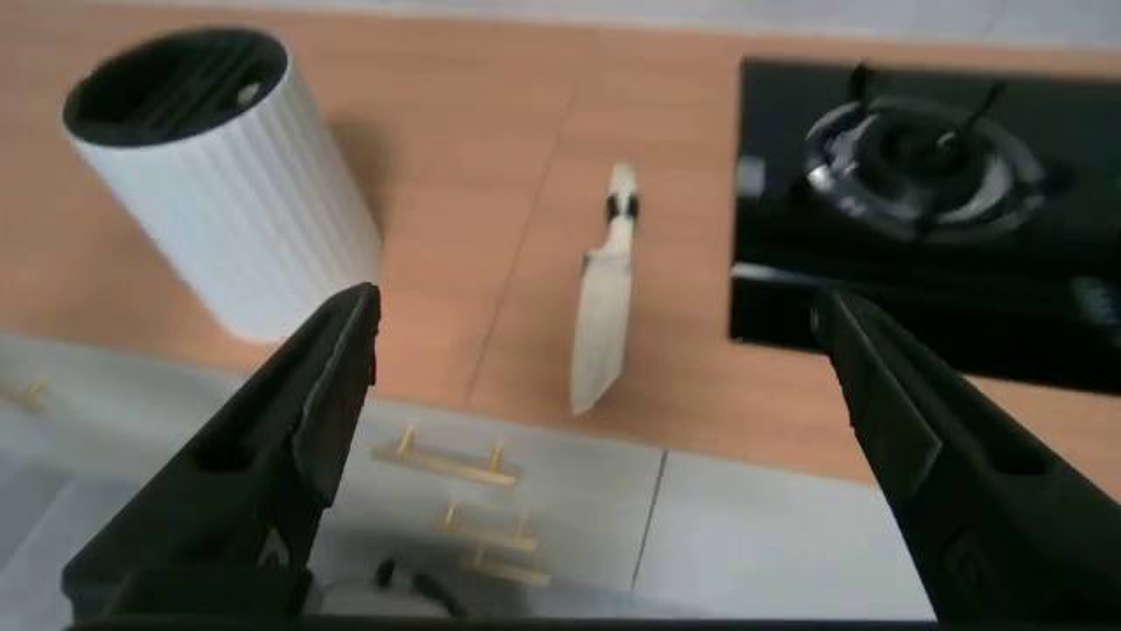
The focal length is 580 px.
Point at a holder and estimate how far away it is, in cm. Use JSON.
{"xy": [221, 176], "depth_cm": 36.4}
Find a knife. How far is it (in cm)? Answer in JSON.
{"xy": [598, 342], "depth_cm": 45.3}
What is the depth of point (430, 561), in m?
1.130
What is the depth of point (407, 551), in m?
1.144
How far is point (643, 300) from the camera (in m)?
0.488
